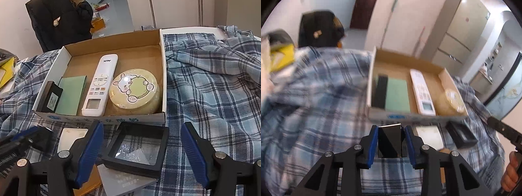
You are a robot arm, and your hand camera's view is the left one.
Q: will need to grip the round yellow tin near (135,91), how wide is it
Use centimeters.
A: 7.1 cm
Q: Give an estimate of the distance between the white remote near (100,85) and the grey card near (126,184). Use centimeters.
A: 17.2 cm
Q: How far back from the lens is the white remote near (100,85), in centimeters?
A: 26.7 cm
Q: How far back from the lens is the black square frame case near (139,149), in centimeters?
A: 18.2 cm
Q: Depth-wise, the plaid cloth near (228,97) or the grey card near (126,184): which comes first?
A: the grey card
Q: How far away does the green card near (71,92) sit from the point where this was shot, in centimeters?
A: 28.2 cm
